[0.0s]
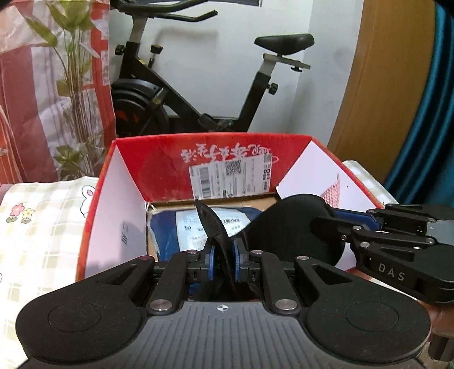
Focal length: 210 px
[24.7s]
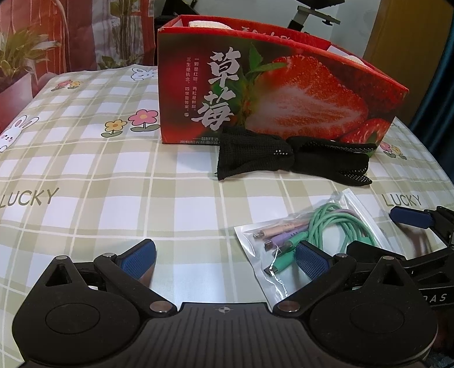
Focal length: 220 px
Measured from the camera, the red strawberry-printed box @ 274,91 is 8 in away.
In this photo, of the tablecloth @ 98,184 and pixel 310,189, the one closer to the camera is the tablecloth @ 98,184.
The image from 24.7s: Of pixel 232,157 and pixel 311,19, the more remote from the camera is pixel 311,19.
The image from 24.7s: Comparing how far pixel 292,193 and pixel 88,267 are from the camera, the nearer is pixel 88,267.
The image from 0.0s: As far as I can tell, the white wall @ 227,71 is 40 in from the camera.
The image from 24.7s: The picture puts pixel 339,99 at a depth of 8 in.
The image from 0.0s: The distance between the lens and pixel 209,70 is 40 in.
